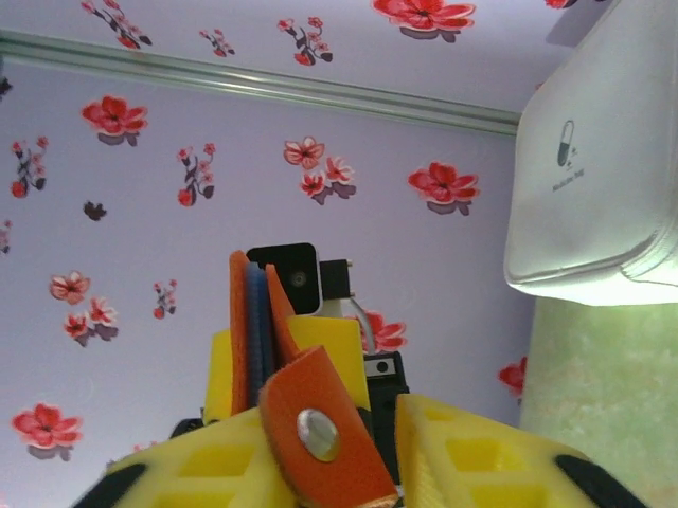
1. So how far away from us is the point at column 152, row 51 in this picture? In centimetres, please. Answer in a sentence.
In camera coordinates, the point at column 152, row 51 has a depth of 68.8 cm.
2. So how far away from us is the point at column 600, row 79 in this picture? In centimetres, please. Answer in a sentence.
In camera coordinates, the point at column 600, row 79 has a depth of 32.5 cm.
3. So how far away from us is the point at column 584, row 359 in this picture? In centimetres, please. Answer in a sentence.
In camera coordinates, the point at column 584, row 359 has a depth of 44.5 cm.
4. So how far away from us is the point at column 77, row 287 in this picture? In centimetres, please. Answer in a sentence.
In camera coordinates, the point at column 77, row 287 has a depth of 68.0 cm.
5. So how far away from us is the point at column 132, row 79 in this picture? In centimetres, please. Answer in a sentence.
In camera coordinates, the point at column 132, row 79 has a depth of 71.4 cm.
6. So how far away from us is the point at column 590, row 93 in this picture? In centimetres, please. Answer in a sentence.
In camera coordinates, the point at column 590, row 93 has a depth of 33.6 cm.
